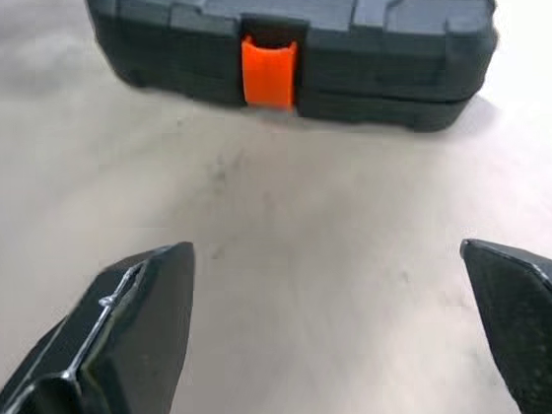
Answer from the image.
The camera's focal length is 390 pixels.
What is the distance between the camera and the spot at (380, 350)? Reply in plain English.
Roughly 0.169 metres.

What is the distance between the camera and the spot at (242, 63)? Reply in plain English.
Roughly 0.221 metres.

What is the distance between the camera and the spot at (551, 364)? Reply in plain English.
Roughly 0.064 metres.

What is the distance between the camera and the spot at (146, 55)? Reply in plain English.
Roughly 0.237 metres.

What is the distance between the camera and the spot at (457, 162)? Reply in plain English.
Roughly 0.226 metres.

What is the distance between the camera and the spot at (340, 400)? Reply in plain English.
Roughly 0.158 metres.

